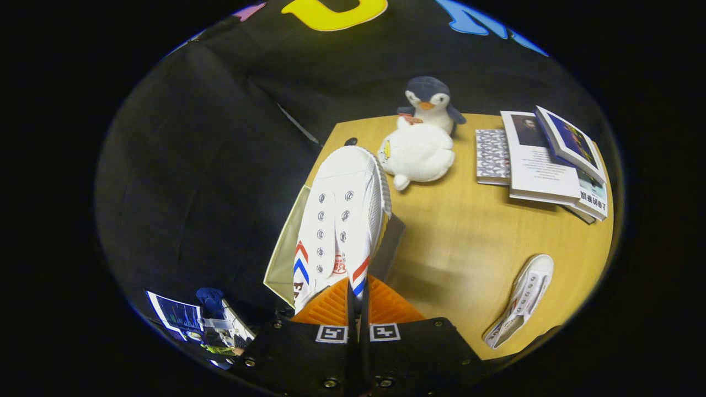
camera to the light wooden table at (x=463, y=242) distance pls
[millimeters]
323 mm

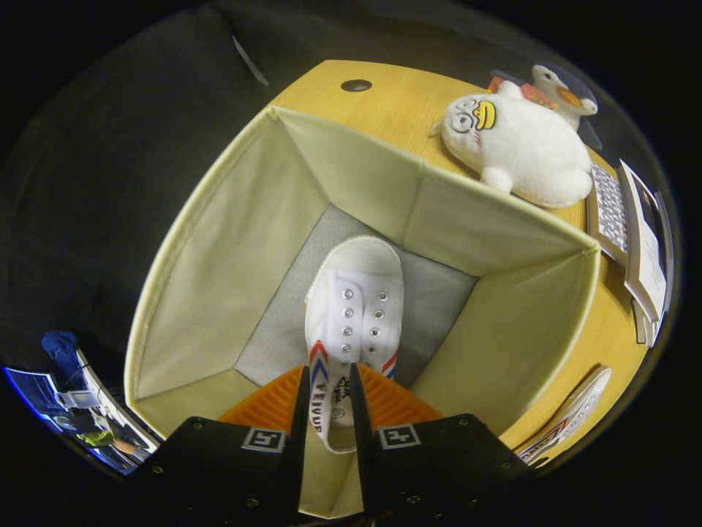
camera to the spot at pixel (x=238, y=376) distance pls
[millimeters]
233 mm

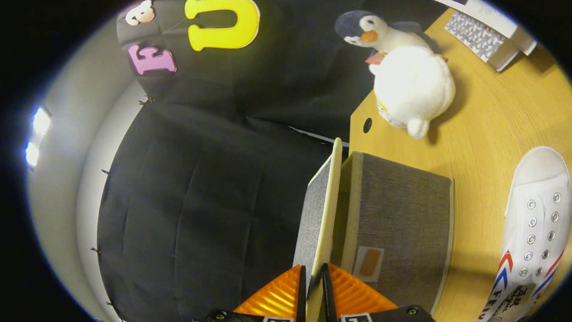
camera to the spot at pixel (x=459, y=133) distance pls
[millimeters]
208 mm

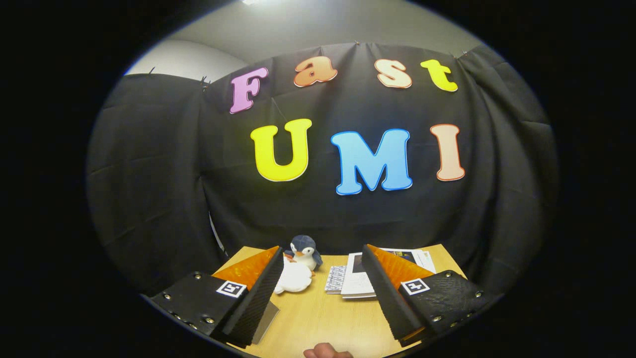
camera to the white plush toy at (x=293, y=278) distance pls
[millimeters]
494 mm

